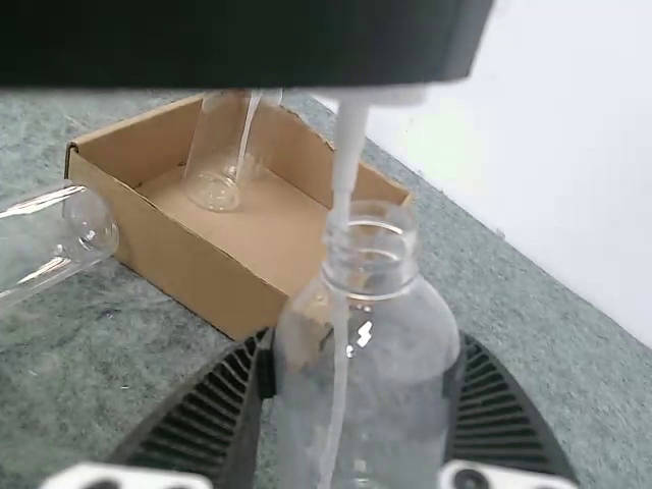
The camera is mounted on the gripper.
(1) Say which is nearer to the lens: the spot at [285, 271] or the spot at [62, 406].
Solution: spot at [62, 406]
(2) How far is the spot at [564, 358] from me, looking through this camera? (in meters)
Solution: 0.361
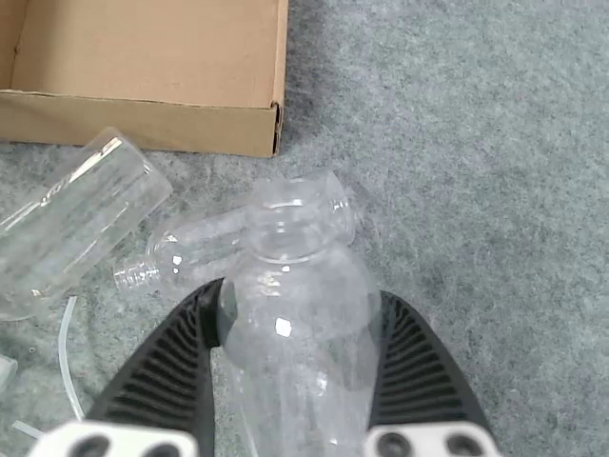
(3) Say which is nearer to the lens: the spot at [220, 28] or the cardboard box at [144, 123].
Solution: cardboard box at [144, 123]
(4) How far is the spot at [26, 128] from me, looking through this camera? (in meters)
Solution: 0.219
